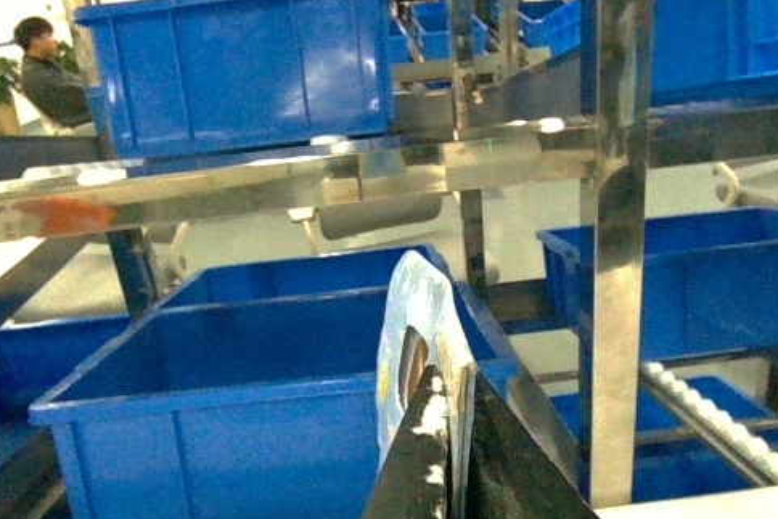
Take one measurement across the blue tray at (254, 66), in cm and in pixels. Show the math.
True size ≈ 31.7 cm
Endpoints: (104, 82), (388, 52)
Apparent size = √((388 − 104)² + (82 − 52)²) = 286 px
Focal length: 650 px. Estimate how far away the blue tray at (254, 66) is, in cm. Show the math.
Distance from the camera = focal length × true size ÷ apparent size = 650 × 31.7 ÷ 286 = 72.0 cm
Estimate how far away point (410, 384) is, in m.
0.133
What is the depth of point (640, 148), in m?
0.454
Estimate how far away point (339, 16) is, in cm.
73.1
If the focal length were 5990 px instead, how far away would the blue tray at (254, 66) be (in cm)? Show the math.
Distance from the camera = focal length × true size ÷ apparent size = 5990 × 31.7 ÷ 286 = 663.9 cm
